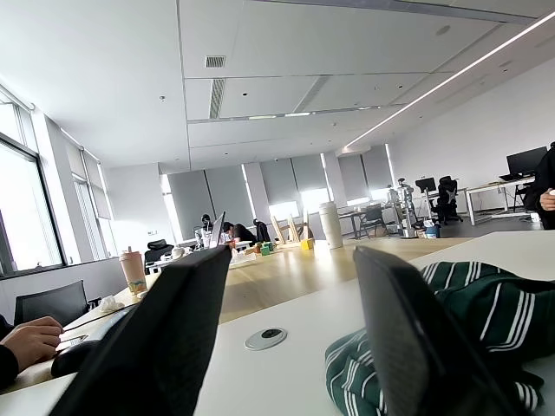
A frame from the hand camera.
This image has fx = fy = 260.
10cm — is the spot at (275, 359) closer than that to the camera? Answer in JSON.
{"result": false}
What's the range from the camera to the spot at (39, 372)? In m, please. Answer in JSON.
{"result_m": 0.424}
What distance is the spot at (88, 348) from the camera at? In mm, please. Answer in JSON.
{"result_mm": 443}
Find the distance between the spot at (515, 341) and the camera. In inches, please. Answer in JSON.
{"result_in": 7.6}
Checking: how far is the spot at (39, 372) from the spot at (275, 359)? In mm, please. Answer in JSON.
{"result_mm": 427}
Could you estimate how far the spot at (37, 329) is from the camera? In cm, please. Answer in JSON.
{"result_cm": 48.4}
